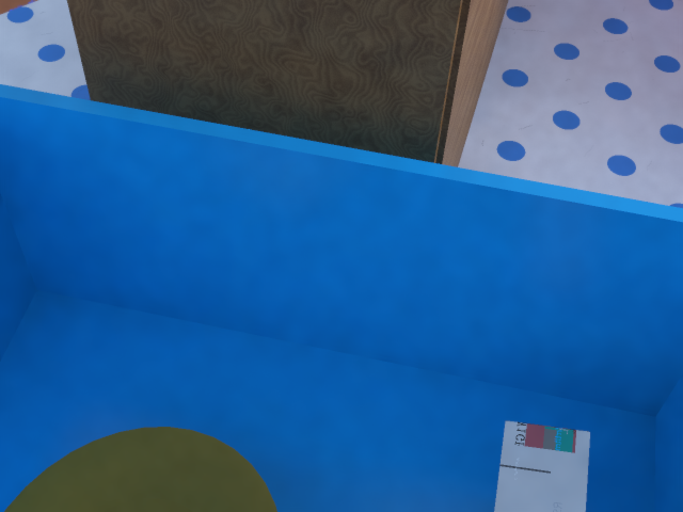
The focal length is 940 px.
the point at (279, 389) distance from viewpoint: 0.55 m.
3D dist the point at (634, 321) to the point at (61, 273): 0.33 m.
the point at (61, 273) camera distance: 0.57 m.
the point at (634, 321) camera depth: 0.48 m.
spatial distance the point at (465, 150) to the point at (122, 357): 0.29 m.
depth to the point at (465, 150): 0.68 m.
